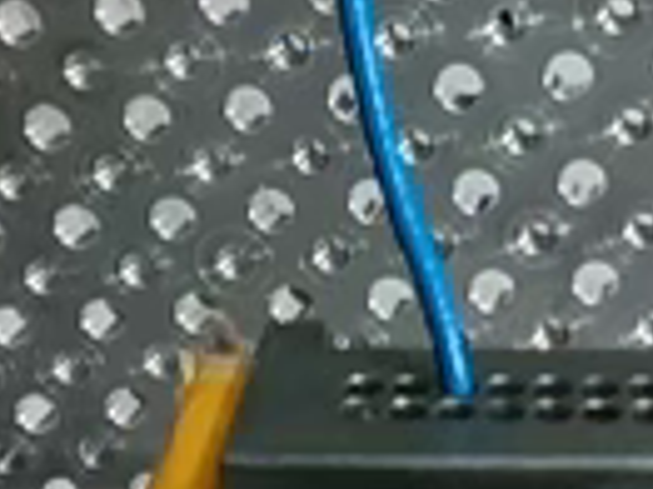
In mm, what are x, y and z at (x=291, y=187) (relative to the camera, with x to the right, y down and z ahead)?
(-7, -11, 292)

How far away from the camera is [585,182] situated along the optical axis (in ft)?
0.96

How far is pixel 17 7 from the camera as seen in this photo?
288mm

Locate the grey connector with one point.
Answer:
(490, 446)

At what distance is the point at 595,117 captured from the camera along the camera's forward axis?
0.29 m

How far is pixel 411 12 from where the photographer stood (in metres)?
0.28

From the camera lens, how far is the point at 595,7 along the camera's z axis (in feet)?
0.91

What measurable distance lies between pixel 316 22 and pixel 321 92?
0.043 ft

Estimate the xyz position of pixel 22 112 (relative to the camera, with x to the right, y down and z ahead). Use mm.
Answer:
(-57, -25, 295)

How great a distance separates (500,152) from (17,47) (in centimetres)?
9.2

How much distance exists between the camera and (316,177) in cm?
29.1

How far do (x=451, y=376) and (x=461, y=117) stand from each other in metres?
0.18

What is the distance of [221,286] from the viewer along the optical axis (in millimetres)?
302

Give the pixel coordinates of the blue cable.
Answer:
(371,82)

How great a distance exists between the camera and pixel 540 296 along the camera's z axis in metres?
0.30

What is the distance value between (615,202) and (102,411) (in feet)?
0.38
